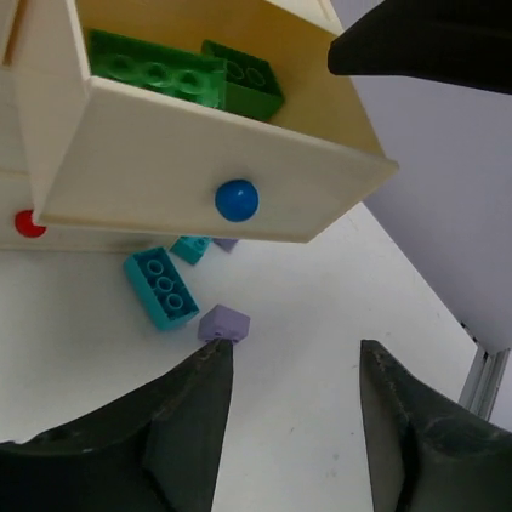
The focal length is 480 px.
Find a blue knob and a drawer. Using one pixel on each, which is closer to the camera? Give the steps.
Blue knob: at (238, 194), depth ≈ 20.4 cm
Drawer: at (124, 157), depth ≈ 17.0 cm
Depths: 17.0 < 20.4
Closer to the camera: drawer
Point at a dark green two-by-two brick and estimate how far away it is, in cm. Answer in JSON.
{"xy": [187, 75], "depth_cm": 23.1}
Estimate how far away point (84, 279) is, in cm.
36.2
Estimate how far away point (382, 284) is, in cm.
61.0
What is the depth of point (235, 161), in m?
0.193
